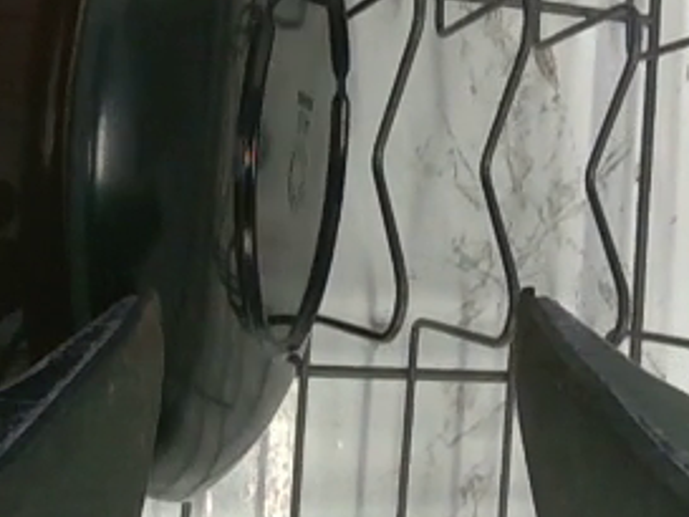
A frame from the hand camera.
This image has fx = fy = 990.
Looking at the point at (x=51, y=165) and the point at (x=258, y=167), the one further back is the point at (x=258, y=167).
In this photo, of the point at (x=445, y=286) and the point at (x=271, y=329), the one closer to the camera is the point at (x=271, y=329).
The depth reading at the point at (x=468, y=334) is 30.7 centimeters.
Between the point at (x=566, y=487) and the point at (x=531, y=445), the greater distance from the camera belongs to the point at (x=531, y=445).
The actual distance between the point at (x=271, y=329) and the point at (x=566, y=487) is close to 8.7 centimeters.
